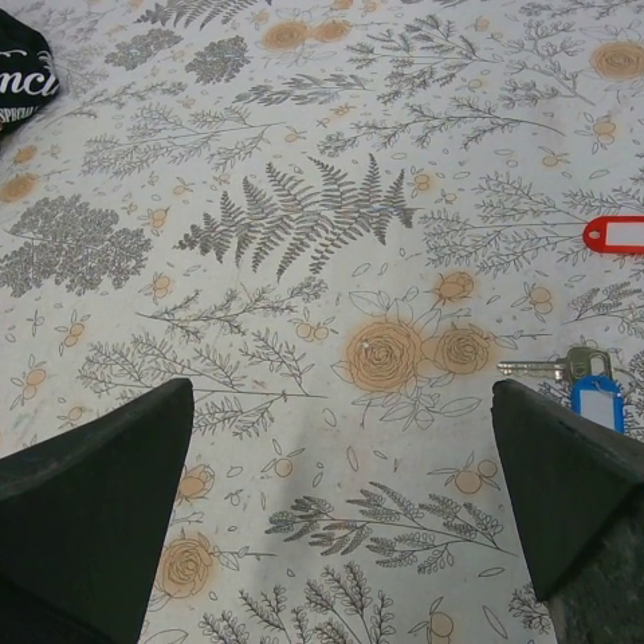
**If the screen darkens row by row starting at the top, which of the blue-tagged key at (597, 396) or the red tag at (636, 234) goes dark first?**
The red tag.

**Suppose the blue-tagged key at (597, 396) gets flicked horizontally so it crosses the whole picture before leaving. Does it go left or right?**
Left.

